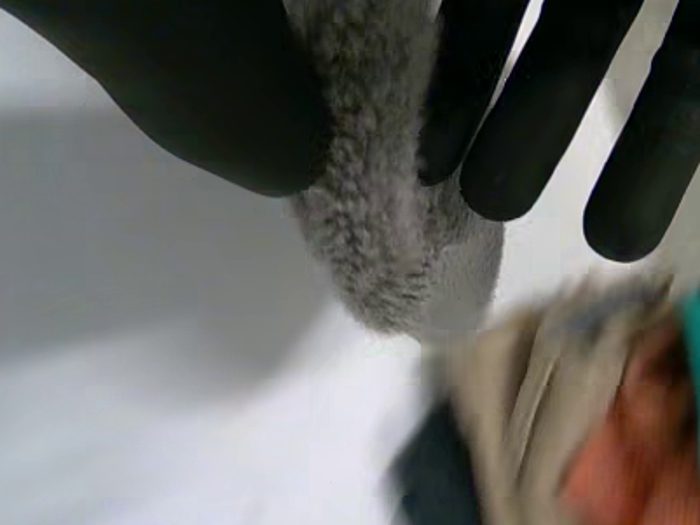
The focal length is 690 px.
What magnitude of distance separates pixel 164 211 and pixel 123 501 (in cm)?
8.9

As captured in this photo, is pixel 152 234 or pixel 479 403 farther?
pixel 479 403

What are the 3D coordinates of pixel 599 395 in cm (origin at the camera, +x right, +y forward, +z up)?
(9.1, 24.5, -4.8)

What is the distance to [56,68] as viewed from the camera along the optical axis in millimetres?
212

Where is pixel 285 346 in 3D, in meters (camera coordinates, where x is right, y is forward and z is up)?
(-0.023, 0.258, -0.031)

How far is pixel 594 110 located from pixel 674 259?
15.9 cm

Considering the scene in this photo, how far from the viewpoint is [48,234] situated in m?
0.201

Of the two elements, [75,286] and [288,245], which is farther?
[288,245]

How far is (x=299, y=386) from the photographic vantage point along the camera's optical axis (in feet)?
0.851

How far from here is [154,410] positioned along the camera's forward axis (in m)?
0.215

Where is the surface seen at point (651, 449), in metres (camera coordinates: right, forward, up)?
(0.104, 0.229, -0.064)

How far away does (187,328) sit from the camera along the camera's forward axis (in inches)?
9.02

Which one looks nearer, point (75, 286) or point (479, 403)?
point (75, 286)

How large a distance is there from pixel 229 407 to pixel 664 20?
536mm

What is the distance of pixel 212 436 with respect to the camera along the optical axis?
0.228 metres

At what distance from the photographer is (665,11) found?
22.64 inches

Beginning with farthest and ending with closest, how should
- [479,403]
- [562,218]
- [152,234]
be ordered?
[562,218] > [479,403] > [152,234]

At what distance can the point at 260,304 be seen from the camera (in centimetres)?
25.3

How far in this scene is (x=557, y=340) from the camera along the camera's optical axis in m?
0.260

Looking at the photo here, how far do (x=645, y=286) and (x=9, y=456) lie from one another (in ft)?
1.008

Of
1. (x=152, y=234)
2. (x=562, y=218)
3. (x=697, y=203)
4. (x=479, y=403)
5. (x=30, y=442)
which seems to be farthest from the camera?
(x=697, y=203)

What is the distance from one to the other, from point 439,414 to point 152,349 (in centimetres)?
14.6

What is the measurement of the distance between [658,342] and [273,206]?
6.88 inches
